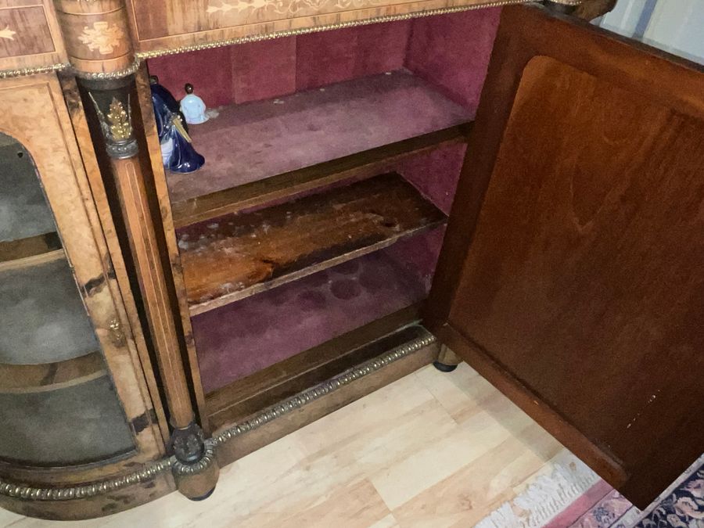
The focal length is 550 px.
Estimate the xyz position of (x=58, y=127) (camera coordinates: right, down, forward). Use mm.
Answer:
(-336, -157, 626)

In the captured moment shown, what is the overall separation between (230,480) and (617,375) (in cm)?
87

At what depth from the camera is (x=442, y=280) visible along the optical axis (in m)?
1.33

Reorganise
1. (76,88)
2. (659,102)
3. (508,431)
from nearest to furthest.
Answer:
(76,88), (659,102), (508,431)

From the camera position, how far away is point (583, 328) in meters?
1.04

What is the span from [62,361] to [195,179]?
0.38m

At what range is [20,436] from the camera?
104cm

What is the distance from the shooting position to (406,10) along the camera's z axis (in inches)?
30.2

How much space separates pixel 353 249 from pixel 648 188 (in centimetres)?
57

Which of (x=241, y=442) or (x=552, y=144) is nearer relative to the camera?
(x=552, y=144)

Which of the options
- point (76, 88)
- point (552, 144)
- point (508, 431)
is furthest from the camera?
point (508, 431)

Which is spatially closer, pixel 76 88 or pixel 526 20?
pixel 76 88

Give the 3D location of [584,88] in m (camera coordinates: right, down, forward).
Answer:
(0.36, -0.28, 0.85)

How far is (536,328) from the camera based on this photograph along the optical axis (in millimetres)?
1130

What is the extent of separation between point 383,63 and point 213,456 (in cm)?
96

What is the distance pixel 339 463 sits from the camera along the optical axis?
4.35 ft

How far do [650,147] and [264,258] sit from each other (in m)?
0.72

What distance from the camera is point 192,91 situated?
38.2 inches

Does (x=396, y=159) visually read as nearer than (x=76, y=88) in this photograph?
No

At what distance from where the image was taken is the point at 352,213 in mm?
1283

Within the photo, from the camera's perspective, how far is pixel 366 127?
3.56 feet

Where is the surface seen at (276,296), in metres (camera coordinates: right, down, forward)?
(-0.20, 0.09, 1.47)

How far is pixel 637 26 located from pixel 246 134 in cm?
92
